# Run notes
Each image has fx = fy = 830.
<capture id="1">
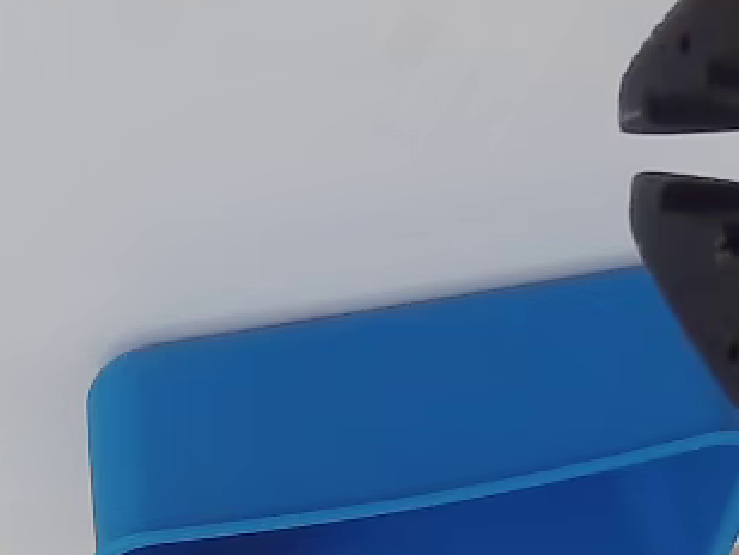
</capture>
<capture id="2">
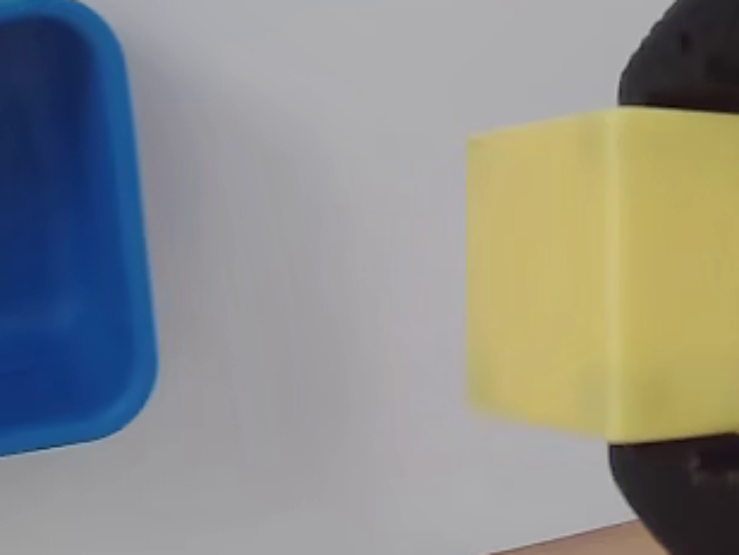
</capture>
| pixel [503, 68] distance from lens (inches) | 9.9 |
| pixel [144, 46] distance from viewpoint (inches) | 8.8 |
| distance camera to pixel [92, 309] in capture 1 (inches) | 10.9 |
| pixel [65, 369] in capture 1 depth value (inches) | 11.5 |
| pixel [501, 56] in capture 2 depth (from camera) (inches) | 9.8 |
